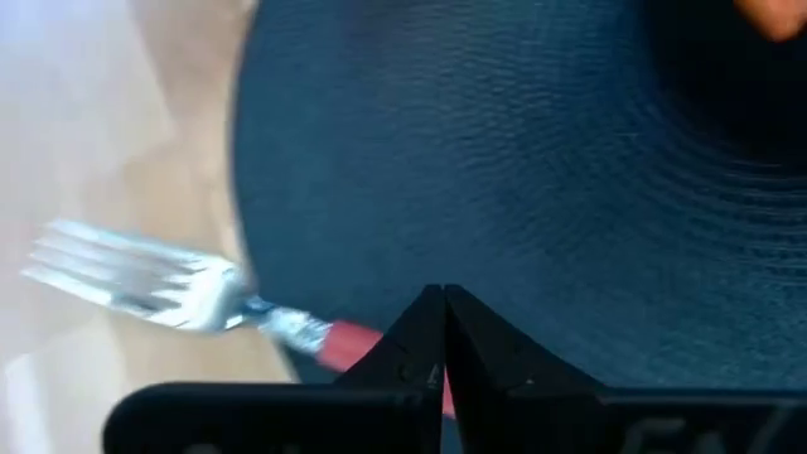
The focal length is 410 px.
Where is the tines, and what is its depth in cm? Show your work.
Position in the image: (120, 270)
Edges: (116, 310), (135, 236)
Apparent span = √((135 - 116)² + (310 - 236)²) = 76 px
Physical span ≈ 2.8 cm
Depth = focal length × physical span / apparent span = 410 × 2.8 / 76 = 15.1 cm
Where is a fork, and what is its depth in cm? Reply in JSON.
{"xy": [191, 296], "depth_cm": 14.5}
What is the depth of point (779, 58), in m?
0.140
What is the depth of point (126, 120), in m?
0.174
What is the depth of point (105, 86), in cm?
18.1
